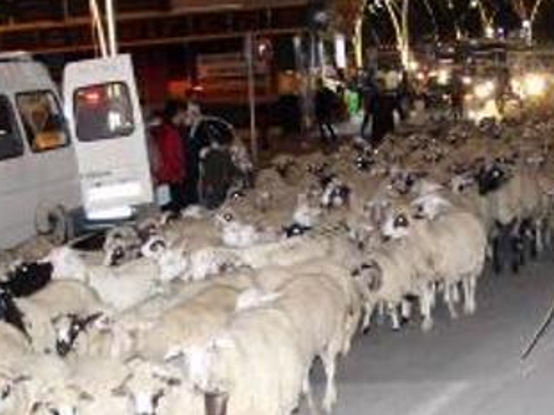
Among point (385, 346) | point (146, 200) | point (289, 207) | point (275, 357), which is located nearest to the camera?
point (275, 357)

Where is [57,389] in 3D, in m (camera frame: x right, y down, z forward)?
(-1.12, 0.94, 8.16)

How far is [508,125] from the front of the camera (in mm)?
29547

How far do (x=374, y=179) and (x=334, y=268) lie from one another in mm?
8093

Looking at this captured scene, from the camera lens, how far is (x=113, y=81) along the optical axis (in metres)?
21.2

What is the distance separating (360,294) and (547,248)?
7.08 m

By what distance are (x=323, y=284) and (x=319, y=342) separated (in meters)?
0.65

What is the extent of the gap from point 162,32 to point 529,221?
148 ft

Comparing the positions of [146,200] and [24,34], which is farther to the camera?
[24,34]

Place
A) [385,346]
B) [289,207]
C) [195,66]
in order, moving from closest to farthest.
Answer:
1. [385,346]
2. [289,207]
3. [195,66]

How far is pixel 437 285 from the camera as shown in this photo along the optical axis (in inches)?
556

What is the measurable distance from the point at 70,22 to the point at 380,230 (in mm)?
50272

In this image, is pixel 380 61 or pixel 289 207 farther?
pixel 380 61

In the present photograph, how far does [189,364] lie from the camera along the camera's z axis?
8.24 m

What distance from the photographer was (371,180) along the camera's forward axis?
19.2m

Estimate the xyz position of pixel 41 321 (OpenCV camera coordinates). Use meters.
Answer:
(-1.68, 0.82, 11.39)

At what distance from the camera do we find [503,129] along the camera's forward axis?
2780 centimetres

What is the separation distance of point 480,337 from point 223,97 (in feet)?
157

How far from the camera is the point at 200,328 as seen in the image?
31.9 ft

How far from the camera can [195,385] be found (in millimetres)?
8150

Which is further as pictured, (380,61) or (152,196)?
(380,61)

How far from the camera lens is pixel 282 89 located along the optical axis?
59.5 metres

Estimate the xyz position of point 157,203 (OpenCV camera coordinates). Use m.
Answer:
(-1.63, -0.05, 21.74)
